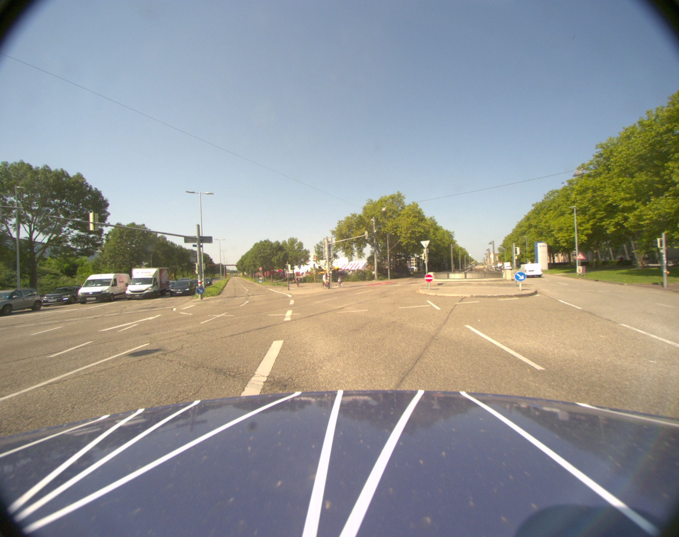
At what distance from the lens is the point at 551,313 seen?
9004mm

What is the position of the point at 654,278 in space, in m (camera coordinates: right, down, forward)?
(27.25, 0.64, 20.73)

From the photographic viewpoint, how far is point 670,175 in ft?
58.4

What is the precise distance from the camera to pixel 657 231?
68.0 ft

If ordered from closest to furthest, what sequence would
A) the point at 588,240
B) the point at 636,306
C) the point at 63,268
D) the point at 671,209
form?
the point at 636,306 < the point at 671,209 < the point at 588,240 < the point at 63,268

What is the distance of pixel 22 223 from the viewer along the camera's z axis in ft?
73.1

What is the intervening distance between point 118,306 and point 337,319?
18521 mm

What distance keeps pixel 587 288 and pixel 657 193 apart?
12.7 m

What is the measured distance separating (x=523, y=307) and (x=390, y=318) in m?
6.41

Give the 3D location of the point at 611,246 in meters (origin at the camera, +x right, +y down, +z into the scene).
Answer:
(37.43, -3.46, 32.98)

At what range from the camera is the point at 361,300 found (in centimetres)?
1540

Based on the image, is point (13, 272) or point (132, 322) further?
point (13, 272)

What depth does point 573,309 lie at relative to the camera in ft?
32.5

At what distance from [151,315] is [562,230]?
46725 millimetres

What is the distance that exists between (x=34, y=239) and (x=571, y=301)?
42.7m

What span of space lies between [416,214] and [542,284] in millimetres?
23554

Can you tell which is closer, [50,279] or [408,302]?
[408,302]

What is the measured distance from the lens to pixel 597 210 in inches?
1210

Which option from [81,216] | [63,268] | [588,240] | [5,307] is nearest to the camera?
[5,307]

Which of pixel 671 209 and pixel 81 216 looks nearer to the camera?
pixel 671 209

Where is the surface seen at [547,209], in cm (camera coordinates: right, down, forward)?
(4601, -1369, 5299)

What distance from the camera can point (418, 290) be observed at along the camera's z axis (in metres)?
20.1

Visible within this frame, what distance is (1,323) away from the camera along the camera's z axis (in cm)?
1231
